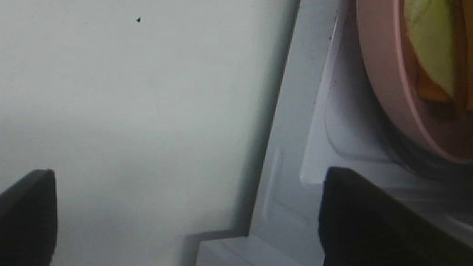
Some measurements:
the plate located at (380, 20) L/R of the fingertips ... right
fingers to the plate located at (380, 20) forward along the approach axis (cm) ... 11.8
